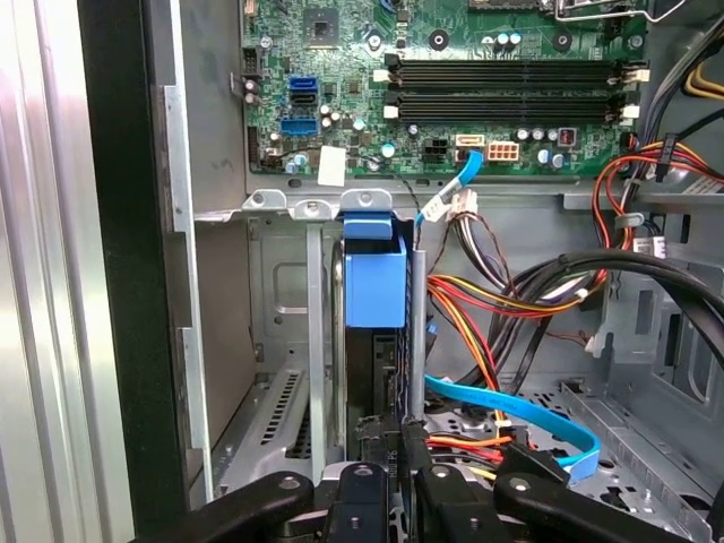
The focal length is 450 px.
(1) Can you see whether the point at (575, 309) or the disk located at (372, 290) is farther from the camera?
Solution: point at (575, 309)
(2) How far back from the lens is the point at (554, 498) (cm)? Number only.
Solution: 9.6
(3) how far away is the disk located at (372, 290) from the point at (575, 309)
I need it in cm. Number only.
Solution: 22.0
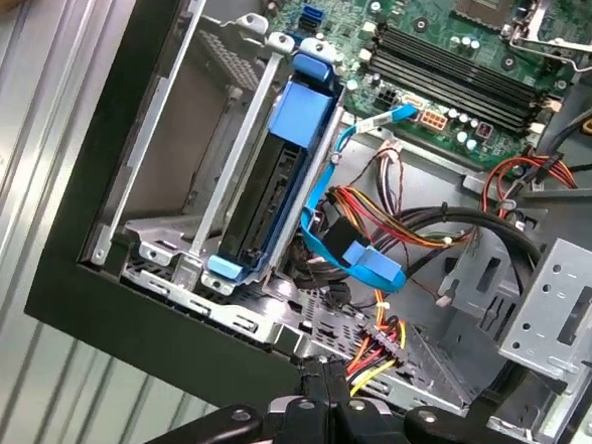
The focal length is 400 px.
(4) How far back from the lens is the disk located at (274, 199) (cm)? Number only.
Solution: 20.2
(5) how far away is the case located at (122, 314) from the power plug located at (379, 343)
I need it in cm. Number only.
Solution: 12.3
